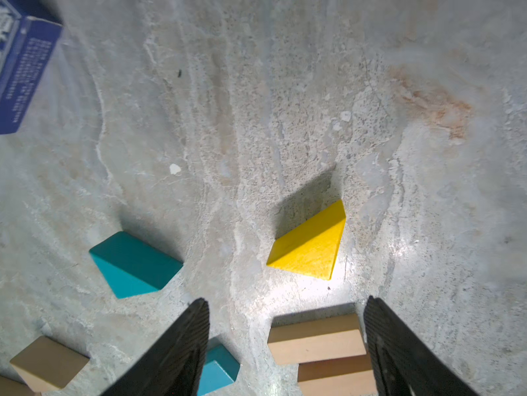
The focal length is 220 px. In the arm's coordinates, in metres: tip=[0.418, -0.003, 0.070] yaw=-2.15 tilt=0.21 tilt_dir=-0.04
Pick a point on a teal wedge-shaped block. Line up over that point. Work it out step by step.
Teal wedge-shaped block: at (138, 268)
Going straight down, the gripper lands at: (294, 264)
Offset right in the image ≈ -0.115 m
Offset up in the image ≈ -0.019 m
Image right, in the arm's axes = (cos(yaw), sin(yaw)) = (cos(-2.15), sin(-2.15)) = (-0.547, -0.837)
Image up, in the arm's axes = (-sin(yaw), cos(yaw)) = (0.837, -0.547)
Move = offset right × image right + offset up × image up = -0.115 × (-0.547, -0.837) + (-0.019) × (0.837, -0.547) = (0.047, 0.107) m
Goal = tip + move = (0.418, -0.003) + (0.047, 0.107) = (0.465, 0.104) m
Distance to move = √(0.047² + 0.107²) = 0.117 m
Lined up before moving (within 0.02 m)? 0.117 ≥ 0.02, so no
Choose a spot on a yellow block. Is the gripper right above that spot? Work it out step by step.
Yellow block: at (304, 250)
Going straight down, the gripper lands at: (294, 264)
Offset right in the image ≈ 0.006 m
Offset up in the image ≈ 0.009 m
Image right, in the arm's axes = (cos(yaw), sin(yaw)) = (cos(-2.15), sin(-2.15)) = (-0.547, -0.837)
Image up, in the arm's axes = (-sin(yaw), cos(yaw)) = (0.837, -0.547)
Move = offset right × image right + offset up × image up = 0.006 × (-0.547, -0.837) + 0.009 × (0.837, -0.547) = (0.004, -0.010) m
Goal = tip + move = (0.418, -0.003) + (0.004, -0.010) = (0.422, -0.013) m
Distance to move = √(0.004² + (-0.010)²) = 0.011 m
Lined up (within 0.02 m)? 0.011 < 0.02, so yes
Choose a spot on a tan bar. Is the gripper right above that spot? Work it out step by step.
Tan bar: at (326, 339)
Going straight down, the gripper lands at: (294, 264)
Offset right in the image ≈ 0.025 m
Offset up in the image ≈ -0.075 m
Image right, in the arm's axes = (cos(yaw), sin(yaw)) = (cos(-2.15), sin(-2.15)) = (-0.547, -0.837)
Image up, in the arm's axes = (-sin(yaw), cos(yaw)) = (0.837, -0.547)
Move = offset right × image right + offset up × image up = 0.025 × (-0.547, -0.837) + (-0.075) × (0.837, -0.547) = (-0.076, 0.020) m
Goal = tip + move = (0.418, -0.003) + (-0.076, 0.020) = (0.342, 0.017) m
Distance to move = √((-0.076)² + 0.020²) = 0.079 m
Lined up (within 0.02 m)? 0.079 ≥ 0.02, so no
